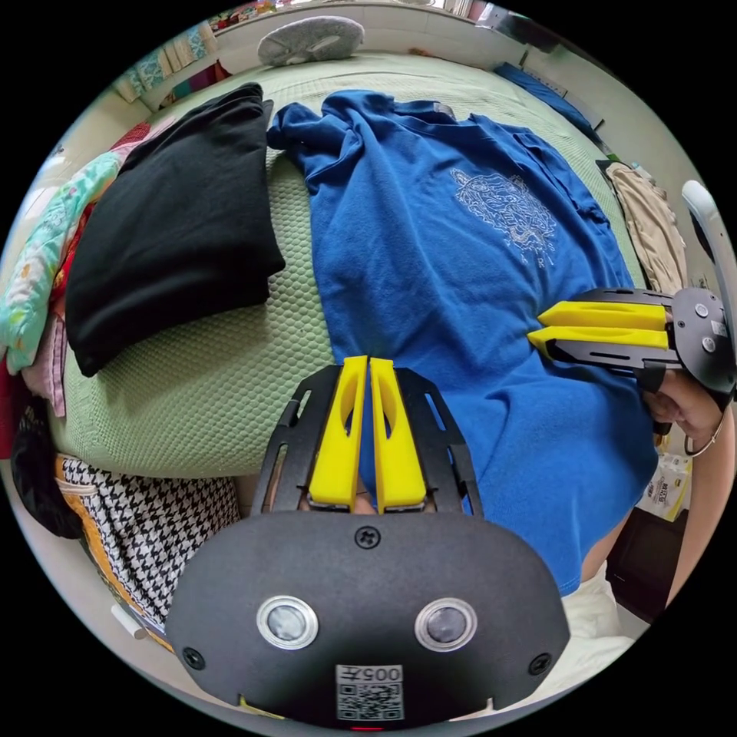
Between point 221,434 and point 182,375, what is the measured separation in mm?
62

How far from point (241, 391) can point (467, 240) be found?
0.21m

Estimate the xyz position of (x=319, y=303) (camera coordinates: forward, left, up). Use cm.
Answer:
(15.3, 3.9, 5.1)

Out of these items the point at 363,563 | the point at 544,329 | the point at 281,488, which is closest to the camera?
the point at 363,563

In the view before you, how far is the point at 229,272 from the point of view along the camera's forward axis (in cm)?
10.9

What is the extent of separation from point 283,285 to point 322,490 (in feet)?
0.48

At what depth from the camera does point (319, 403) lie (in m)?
0.09

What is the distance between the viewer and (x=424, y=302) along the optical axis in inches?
5.43

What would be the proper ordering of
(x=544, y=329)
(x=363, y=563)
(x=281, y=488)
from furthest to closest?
(x=544, y=329) > (x=281, y=488) > (x=363, y=563)

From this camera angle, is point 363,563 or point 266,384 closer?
point 363,563

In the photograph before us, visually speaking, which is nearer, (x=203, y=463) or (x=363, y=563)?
(x=363, y=563)

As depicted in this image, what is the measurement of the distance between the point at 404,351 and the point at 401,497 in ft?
0.34

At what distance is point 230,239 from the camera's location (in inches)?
3.95

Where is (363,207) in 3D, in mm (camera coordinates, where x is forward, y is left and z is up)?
(136, 7, 125)

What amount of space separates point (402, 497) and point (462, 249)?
16.8 cm

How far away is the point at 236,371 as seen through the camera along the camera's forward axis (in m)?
0.15

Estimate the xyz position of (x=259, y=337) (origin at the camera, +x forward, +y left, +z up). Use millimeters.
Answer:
(150, 87, 26)

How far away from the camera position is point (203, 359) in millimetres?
143

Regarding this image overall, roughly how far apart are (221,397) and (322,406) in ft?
0.38

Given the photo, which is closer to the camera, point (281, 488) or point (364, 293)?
point (281, 488)

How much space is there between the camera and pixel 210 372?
0.473 ft

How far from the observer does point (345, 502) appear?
2.41 inches

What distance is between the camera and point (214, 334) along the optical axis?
0.14 metres
